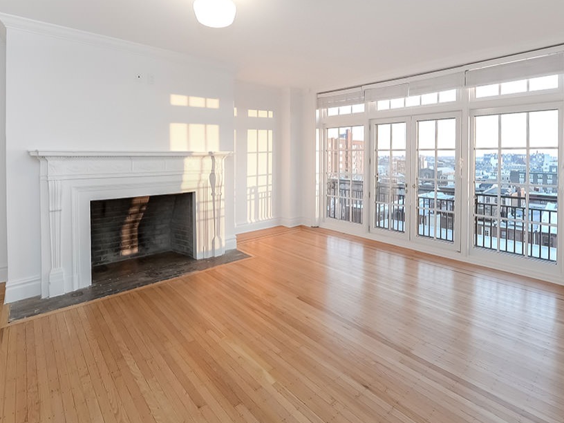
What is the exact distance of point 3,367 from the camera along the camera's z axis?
240cm

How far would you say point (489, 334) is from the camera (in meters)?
2.75

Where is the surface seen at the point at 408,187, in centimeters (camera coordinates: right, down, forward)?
(195, -37, 533)

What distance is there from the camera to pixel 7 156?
3420mm

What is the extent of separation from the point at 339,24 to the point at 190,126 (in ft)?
7.45

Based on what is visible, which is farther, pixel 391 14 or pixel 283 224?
pixel 283 224

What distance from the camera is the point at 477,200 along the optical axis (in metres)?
4.56

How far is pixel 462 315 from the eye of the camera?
3077mm

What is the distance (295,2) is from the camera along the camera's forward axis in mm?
2966

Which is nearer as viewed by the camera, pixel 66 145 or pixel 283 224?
pixel 66 145

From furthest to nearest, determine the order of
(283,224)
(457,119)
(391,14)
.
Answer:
(283,224)
(457,119)
(391,14)

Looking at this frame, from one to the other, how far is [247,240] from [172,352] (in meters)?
3.42

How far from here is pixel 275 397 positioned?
6.75 feet

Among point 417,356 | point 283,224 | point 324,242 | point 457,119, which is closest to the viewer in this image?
point 417,356

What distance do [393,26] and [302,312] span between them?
116 inches

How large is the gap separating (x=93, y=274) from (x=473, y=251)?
4.84 meters

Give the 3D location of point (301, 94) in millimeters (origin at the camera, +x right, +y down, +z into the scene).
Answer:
(390, -2291, 6825)

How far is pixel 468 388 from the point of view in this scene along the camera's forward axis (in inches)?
82.7

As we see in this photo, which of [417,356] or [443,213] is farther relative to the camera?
[443,213]

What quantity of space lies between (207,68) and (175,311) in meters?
3.24

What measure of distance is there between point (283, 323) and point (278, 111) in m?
4.77

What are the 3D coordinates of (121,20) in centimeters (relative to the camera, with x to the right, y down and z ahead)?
(-154, -183, 339)

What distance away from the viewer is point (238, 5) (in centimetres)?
302
